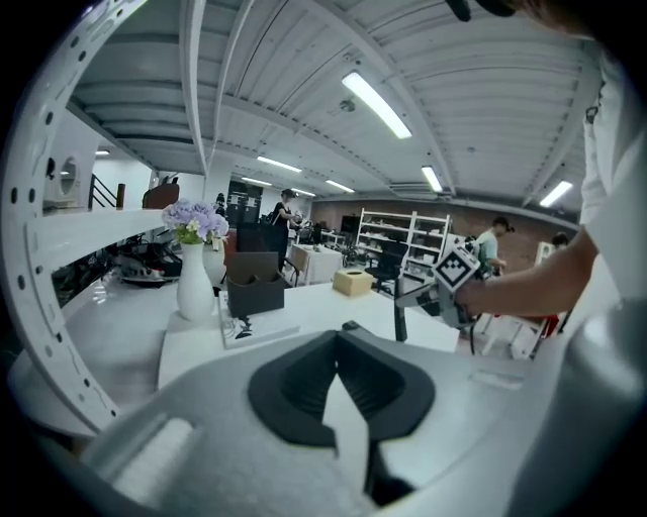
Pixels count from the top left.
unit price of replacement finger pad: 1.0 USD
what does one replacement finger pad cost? One replacement finger pad costs 1.0 USD.
For this image, determine the depth of the spot at (399, 319). Round it. Say it as you would aloud. One foot
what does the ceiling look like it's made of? It looks like painted corrugated metal sheeting with metal beams.
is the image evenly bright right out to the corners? No, the corners go black from the fisheye-style lens.
What distance separates pixel (242, 126) from the spot at (399, 319)? Round it. Say it as you would aloud. Thirteen feet
How far is pixel (366, 224) from me, looking through this camera? Round it. Say it as you would aloud. Seventeen feet
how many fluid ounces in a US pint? 16 US fluid ounces
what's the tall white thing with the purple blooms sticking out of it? It's a white vase holding purple flowers.
